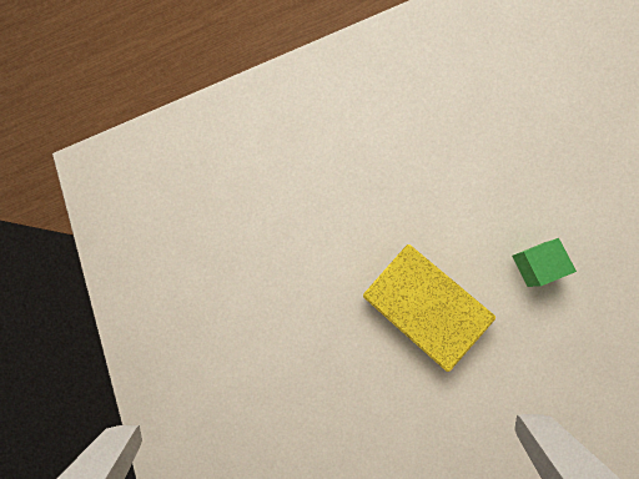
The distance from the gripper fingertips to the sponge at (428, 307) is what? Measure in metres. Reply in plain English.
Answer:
Straight-line range from the fingertips to the sponge at (428, 307): 0.286 m.
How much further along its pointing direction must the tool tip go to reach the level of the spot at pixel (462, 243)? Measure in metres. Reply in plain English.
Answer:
The approach depth from the fingertips to the spot at pixel (462, 243) is about 0.294 m.
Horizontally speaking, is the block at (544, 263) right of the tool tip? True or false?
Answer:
True
